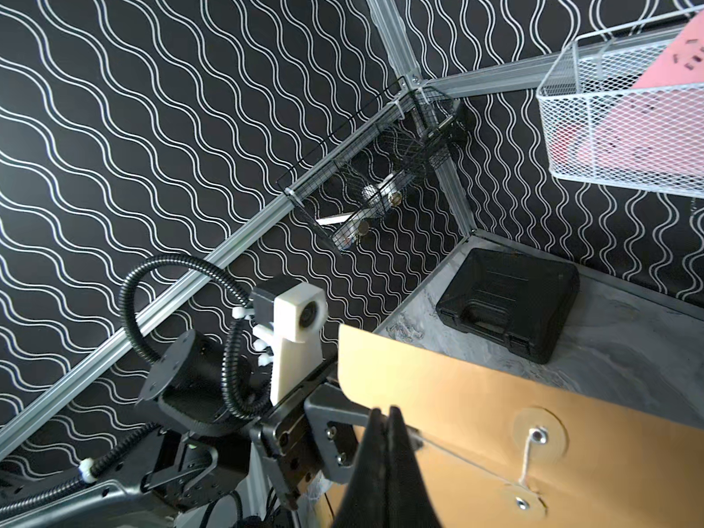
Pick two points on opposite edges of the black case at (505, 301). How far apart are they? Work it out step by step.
True size ≈ 19.2 cm
Edges: (489, 340), (526, 254)
Size in the image = √((526 − 489)² + (340 − 254)²) = 94 px
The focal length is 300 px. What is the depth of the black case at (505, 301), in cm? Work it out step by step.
Distance = focal length × true size ÷ size in the image = 300 × 19.2 ÷ 94 = 61.3 cm
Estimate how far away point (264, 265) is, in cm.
63.0
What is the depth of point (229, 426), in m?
0.233
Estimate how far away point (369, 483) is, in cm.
6.5
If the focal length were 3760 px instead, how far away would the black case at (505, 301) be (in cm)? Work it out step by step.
Distance = focal length × true size ÷ size in the image = 3760 × 19.2 ÷ 94 = 768.0 cm
